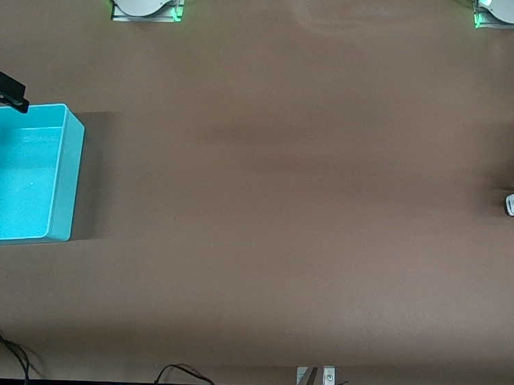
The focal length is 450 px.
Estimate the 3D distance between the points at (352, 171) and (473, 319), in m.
0.438
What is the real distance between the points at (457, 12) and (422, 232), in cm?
64.1
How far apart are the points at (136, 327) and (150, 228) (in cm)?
22.1
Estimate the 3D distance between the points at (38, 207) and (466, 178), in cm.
103.6
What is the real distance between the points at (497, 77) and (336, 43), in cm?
43.7
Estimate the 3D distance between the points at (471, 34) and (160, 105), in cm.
85.8
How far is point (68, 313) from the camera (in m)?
1.003
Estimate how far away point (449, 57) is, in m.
1.209
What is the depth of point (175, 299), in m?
1.010
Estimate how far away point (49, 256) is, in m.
1.040
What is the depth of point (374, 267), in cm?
103.5
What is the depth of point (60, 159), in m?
1.039
